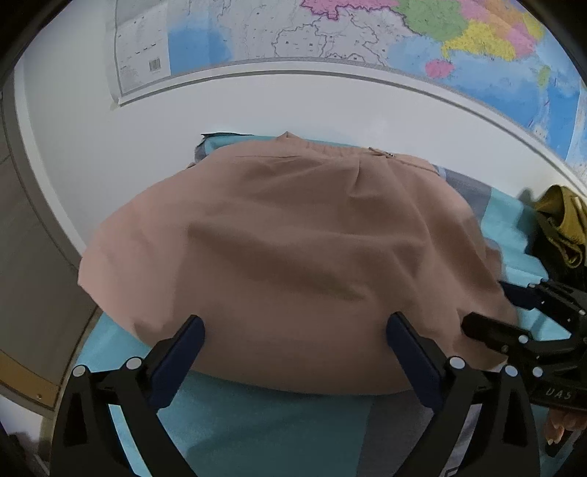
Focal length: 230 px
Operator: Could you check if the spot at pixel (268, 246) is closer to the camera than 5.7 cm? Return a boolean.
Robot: false
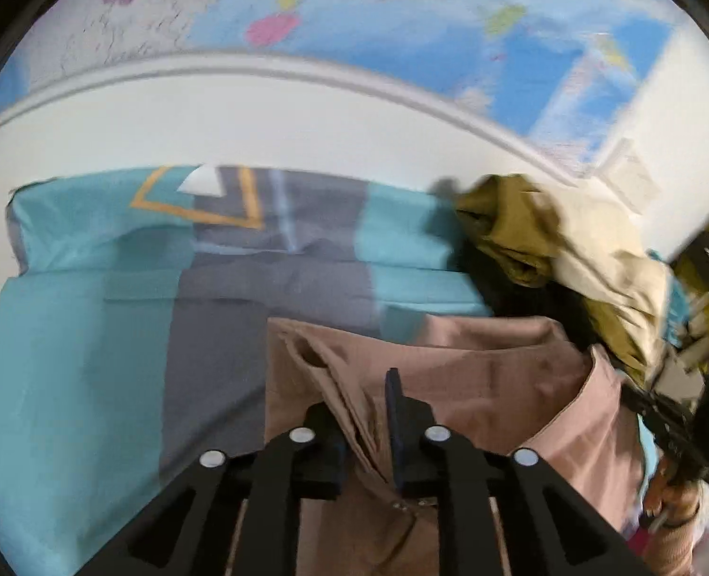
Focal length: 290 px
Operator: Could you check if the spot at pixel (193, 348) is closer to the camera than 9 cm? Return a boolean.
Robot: false
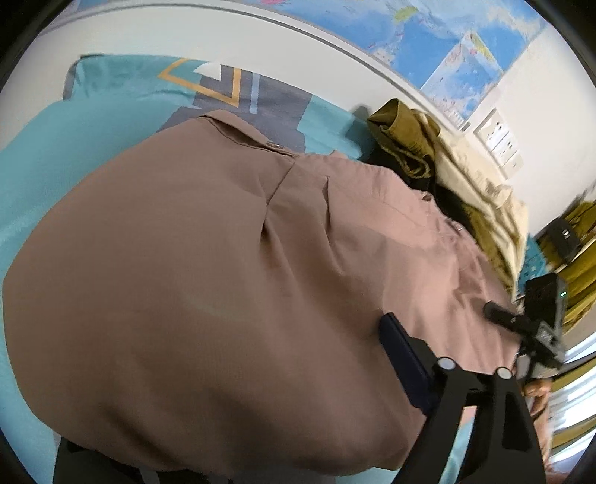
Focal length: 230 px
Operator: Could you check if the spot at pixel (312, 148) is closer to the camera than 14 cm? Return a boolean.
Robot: false
